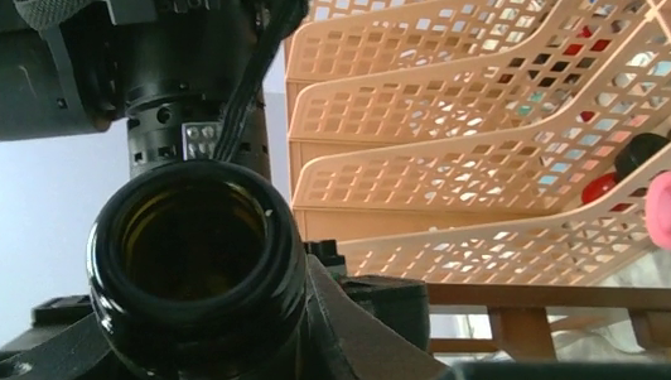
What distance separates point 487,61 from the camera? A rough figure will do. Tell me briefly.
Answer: About 501 mm.
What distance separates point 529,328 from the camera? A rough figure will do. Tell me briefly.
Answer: About 392 mm.
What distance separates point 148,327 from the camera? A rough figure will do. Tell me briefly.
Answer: About 73 mm.
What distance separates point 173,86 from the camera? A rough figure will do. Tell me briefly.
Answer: About 193 mm.
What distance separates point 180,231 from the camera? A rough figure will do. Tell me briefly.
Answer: About 92 mm.
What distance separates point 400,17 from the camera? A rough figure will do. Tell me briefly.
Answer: About 558 mm.
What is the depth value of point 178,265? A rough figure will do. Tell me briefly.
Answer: Depth: 97 mm.
